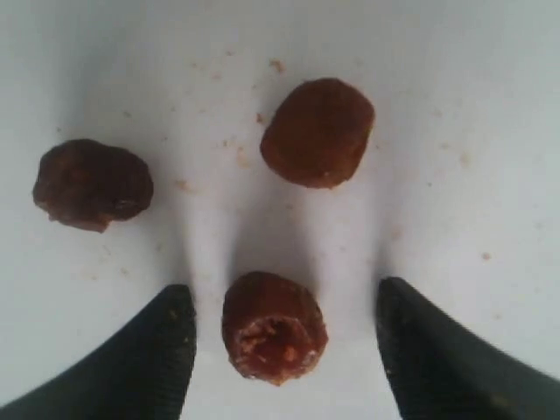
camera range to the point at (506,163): 13 centimetres
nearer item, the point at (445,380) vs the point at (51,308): the point at (445,380)
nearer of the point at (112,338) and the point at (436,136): the point at (112,338)
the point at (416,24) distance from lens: 12 centimetres
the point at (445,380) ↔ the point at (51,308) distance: 11 centimetres
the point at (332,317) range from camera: 13 centimetres
